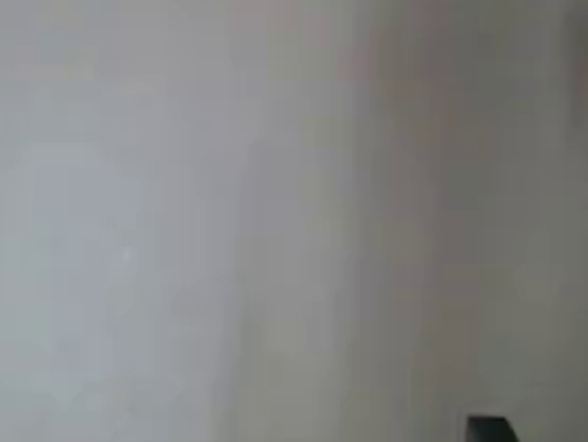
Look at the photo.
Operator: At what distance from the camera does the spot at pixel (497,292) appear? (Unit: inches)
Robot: 22.2 inches
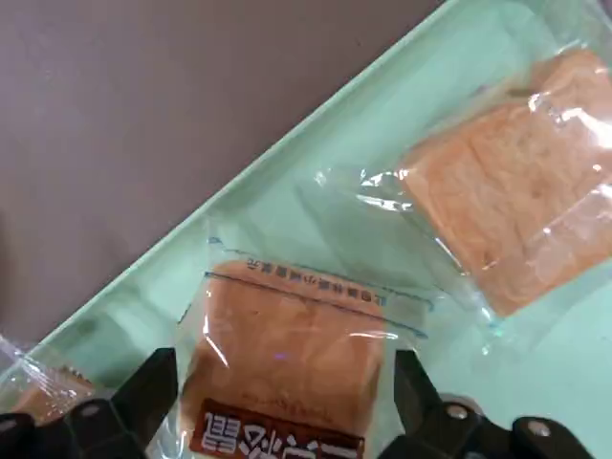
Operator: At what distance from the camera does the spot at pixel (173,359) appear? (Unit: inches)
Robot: 5.4 inches
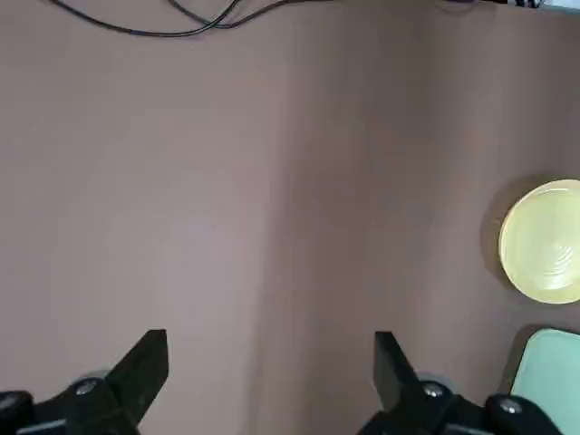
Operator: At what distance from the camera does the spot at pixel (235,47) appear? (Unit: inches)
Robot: 19.4 inches
